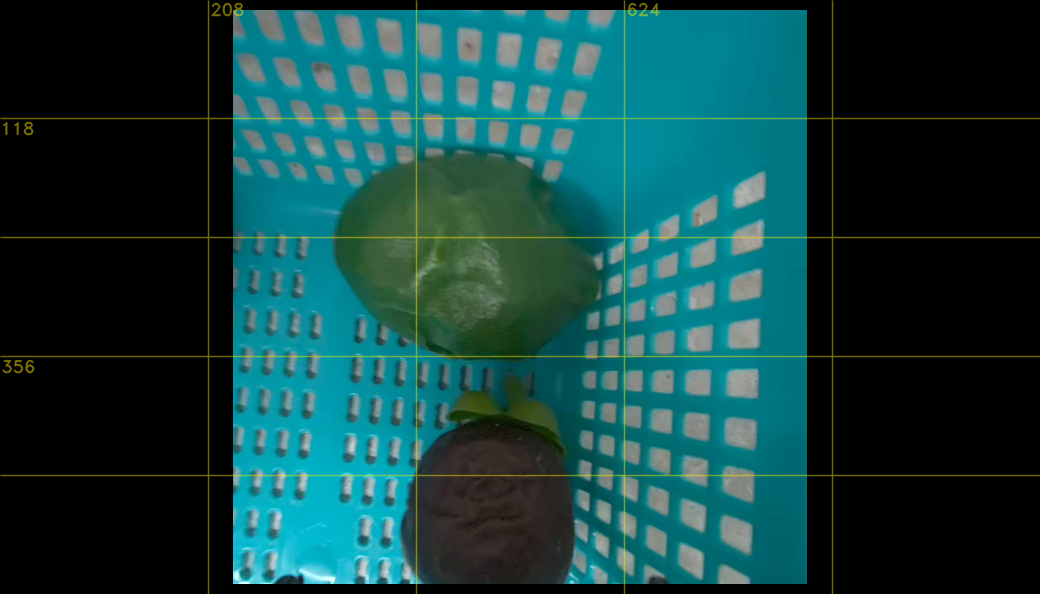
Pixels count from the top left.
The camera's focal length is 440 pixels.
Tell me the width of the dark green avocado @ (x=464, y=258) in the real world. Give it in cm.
6.7
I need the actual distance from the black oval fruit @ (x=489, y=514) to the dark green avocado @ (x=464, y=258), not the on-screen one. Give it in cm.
7.0
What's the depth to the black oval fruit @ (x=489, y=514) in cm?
12.9
